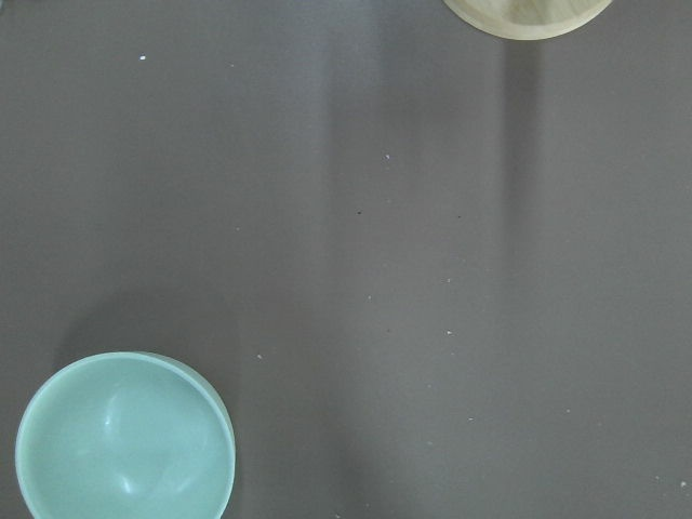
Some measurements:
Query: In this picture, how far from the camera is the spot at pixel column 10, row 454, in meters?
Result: 0.360 metres.
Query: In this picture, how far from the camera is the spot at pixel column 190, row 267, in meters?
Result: 0.352 metres.
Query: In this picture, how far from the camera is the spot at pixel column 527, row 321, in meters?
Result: 0.352 metres.
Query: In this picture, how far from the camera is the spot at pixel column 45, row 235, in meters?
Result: 0.351 metres.
